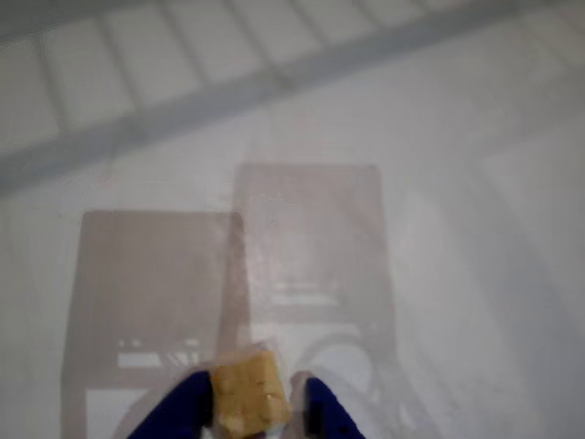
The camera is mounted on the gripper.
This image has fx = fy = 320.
(1) I want to know how far the point at (465, 339) is from the point at (30, 211). Report lengths in mm.
Solution: I get 162 mm.
(2) Guess how far the point at (344, 20) is from the lens. Report lengths in mm.
Solution: That's 155 mm.
(3) What's the camera's distance to the point at (30, 211) in mm?
Solution: 116 mm from the camera.
